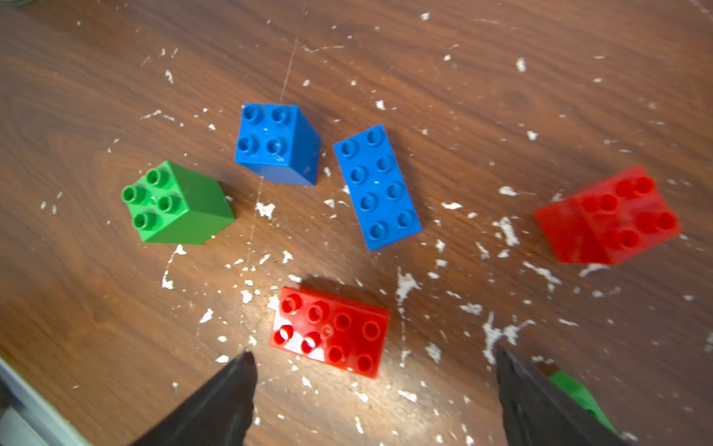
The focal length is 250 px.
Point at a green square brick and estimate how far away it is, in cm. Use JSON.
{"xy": [175, 203], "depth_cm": 13.6}
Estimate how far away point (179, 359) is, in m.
0.169
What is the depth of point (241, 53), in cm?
18.9
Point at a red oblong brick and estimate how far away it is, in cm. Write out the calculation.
Position in the image: (329, 331)
Edge pixels: (274, 315), (383, 345)
Span in the image = √((383 − 274)² + (345 − 315)²) = 113 px
Real span ≈ 6.5 cm
Depth = focal length × real span / span in the image = 250 × 6.5 / 113 = 14.4 cm
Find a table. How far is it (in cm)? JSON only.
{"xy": [116, 77], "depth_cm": 20.3}
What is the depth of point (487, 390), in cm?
14.3
